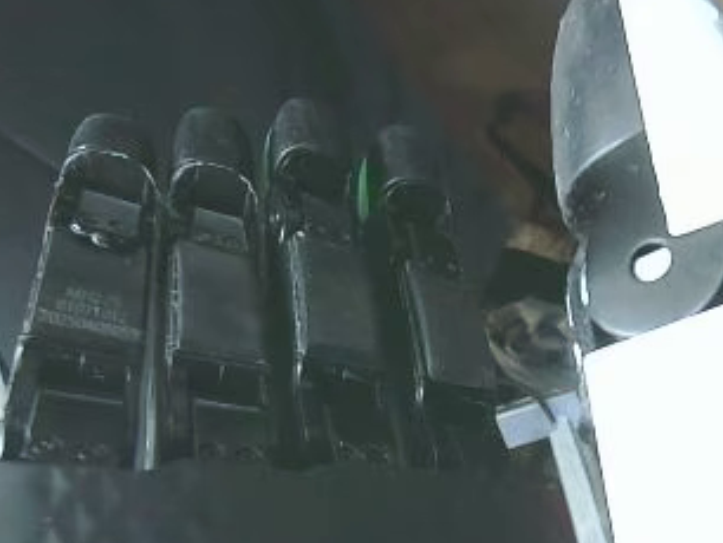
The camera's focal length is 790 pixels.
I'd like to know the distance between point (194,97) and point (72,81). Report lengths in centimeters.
9.7 cm

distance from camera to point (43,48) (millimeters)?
640 mm

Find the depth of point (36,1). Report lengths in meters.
0.635 m

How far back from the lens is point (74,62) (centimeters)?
65.4 cm

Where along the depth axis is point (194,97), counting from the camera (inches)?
28.1 in

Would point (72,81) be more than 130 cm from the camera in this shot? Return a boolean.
False

